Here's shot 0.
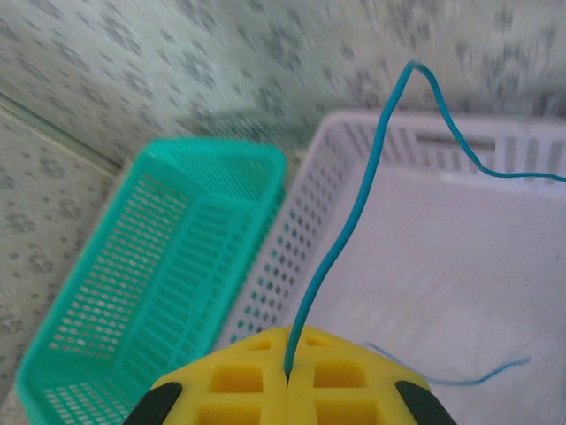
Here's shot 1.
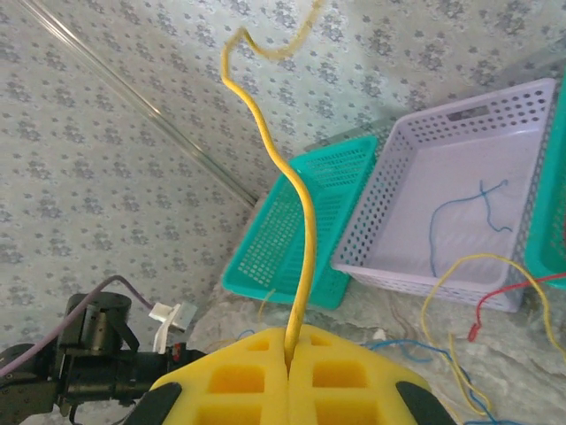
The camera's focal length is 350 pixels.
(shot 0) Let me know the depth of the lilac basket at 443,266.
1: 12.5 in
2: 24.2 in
1
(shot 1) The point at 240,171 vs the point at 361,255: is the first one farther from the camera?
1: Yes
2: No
1
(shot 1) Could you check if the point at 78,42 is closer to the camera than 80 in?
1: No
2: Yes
2
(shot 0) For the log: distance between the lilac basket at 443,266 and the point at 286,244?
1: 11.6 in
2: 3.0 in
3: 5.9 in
3
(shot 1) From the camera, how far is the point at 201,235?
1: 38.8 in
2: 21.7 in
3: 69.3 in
1
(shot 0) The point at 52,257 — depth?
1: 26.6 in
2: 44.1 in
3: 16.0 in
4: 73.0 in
1
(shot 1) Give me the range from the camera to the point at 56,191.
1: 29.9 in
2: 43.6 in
1
